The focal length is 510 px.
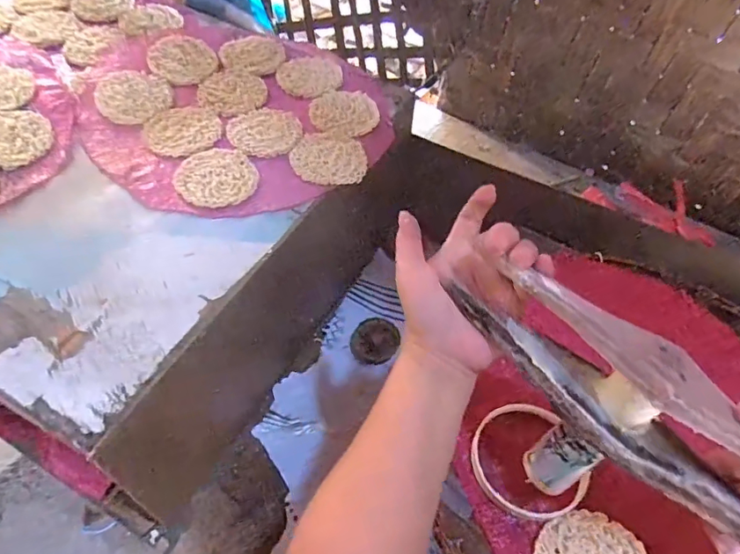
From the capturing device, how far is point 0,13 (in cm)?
67.1

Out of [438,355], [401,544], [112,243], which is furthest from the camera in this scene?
[112,243]

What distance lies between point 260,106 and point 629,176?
1.822 feet

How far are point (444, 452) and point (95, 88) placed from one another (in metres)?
0.540

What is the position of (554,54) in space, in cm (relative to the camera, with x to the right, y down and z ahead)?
(26.2, -31.5, 72.2)

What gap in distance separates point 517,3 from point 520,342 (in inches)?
22.31

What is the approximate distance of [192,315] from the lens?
42.5cm

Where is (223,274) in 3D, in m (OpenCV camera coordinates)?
(-0.130, -0.002, 0.453)

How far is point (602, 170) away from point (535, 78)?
0.177 meters

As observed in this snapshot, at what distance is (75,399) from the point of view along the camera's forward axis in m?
0.373

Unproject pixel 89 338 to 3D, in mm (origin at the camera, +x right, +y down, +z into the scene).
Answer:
(-221, 49, 404)

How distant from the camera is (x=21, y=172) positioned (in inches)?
19.94

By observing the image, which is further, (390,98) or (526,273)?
(390,98)

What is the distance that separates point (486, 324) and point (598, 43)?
530 mm

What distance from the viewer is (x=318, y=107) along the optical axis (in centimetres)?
59.1

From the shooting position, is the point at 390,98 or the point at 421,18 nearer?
the point at 390,98

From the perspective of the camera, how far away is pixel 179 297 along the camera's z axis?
434 mm

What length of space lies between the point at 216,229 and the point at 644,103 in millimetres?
596

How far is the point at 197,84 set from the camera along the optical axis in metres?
0.606

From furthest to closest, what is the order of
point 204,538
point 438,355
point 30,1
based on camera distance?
point 30,1
point 204,538
point 438,355

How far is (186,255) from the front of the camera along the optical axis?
462 mm

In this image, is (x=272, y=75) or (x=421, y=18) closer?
(x=272, y=75)

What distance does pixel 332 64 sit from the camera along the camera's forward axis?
0.647 m
